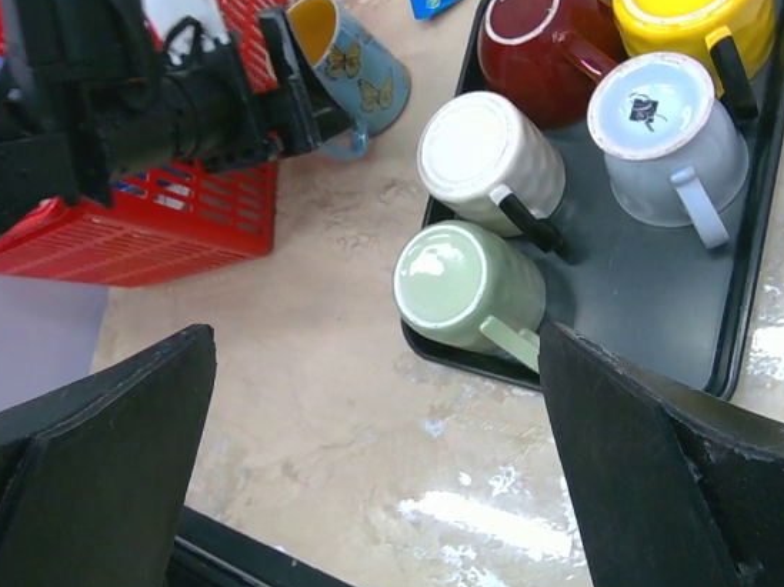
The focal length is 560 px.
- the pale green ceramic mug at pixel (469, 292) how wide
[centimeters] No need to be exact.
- Looks like 11 cm.
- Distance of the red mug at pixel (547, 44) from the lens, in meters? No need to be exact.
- It's about 0.39 m away.
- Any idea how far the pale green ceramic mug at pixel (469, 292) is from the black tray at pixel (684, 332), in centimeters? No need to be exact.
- Best guess: 14 cm.
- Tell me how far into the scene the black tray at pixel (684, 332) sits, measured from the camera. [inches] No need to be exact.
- It's about 14 in away.
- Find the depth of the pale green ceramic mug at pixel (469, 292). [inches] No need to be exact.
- Maybe 14 in.
